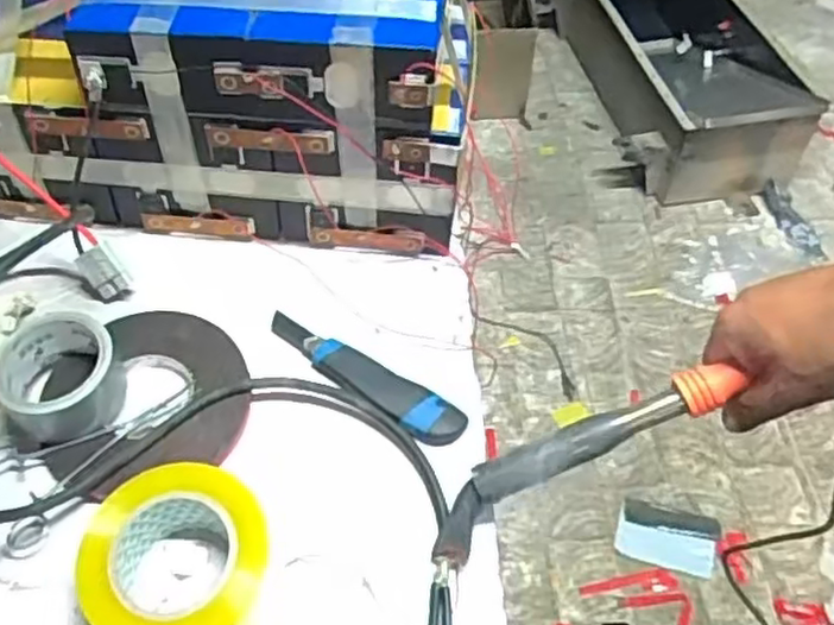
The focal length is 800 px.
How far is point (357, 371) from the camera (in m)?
0.67
